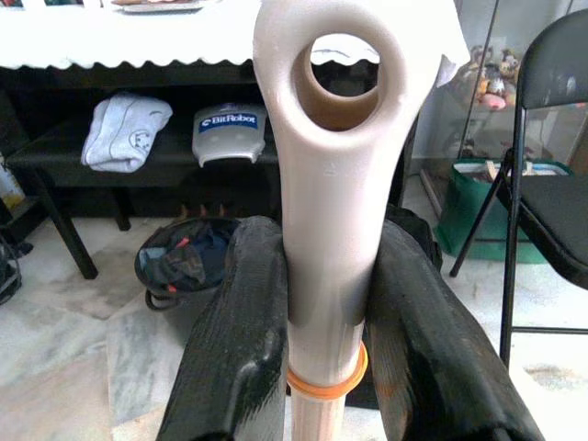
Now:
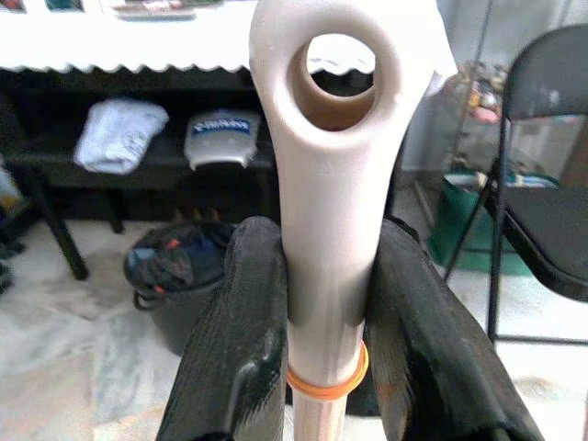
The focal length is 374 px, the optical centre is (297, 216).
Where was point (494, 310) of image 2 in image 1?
[509, 300]
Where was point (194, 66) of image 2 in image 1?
[200, 61]
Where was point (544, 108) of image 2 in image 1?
[560, 96]
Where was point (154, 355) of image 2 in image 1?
[168, 353]
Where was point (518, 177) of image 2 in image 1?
[527, 164]
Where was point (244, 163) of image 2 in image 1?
[253, 158]
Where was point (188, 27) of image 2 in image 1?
[193, 19]
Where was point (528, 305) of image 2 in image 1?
[542, 294]
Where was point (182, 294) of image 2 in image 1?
[195, 293]
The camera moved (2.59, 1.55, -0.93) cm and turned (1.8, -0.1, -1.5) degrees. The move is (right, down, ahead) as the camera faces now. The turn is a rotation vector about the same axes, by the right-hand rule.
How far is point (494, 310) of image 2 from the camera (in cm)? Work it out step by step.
Match in image 1: (509, 300)
Lens distortion: small
Without the rotation = (509, 300) rotated by (-1.8, 0.1, 1.5) degrees = (509, 318)
Shift in x = 509 - 494 = 15 px
Pixels from centre = 509 - 297 = 212 px
Depth = (focal length · move right - pixels from centre · move ahead) / shift = (374 · 2.59 - 212 · (-0.93)) / 15 = (968.66 - (-197.16)) / 15 = 1165.82 / 15 = 77.7 cm
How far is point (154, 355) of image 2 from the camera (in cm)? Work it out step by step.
Match in image 1: (168, 353)
Lens distortion: small
Without the rotation = (168, 353) rotated by (-1.8, 0.1, 1.5) degrees = (163, 363)
Shift in x = 163 - 154 = 9 px, too small to triangulate
Estimated depth ≈ 94.2 cm
